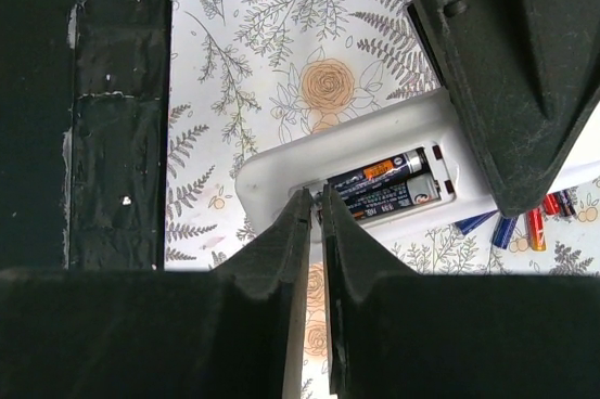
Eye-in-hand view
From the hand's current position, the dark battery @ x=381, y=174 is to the right.
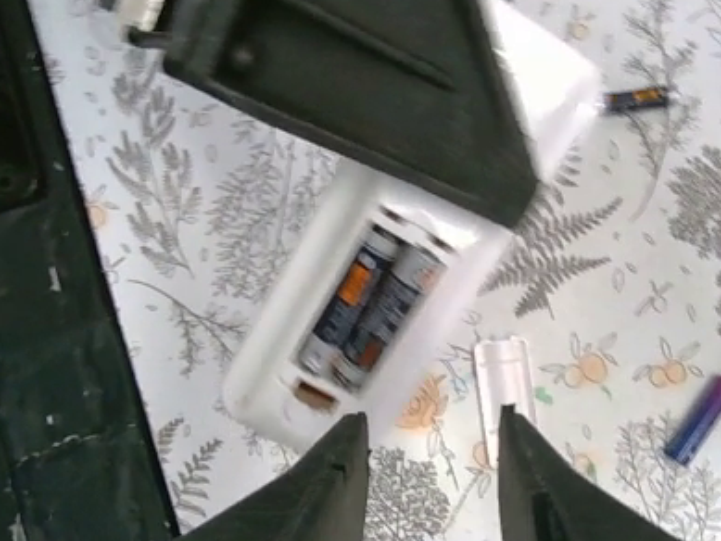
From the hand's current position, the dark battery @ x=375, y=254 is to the left.
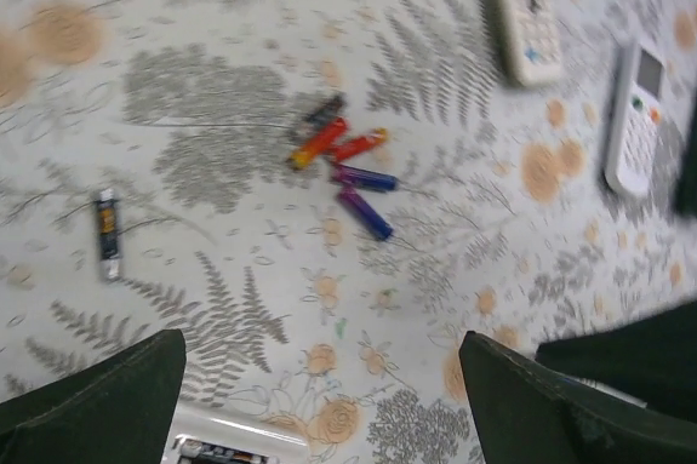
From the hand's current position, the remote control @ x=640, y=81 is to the right.
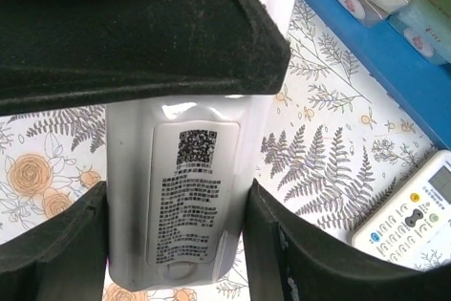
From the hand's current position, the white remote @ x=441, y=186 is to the right.
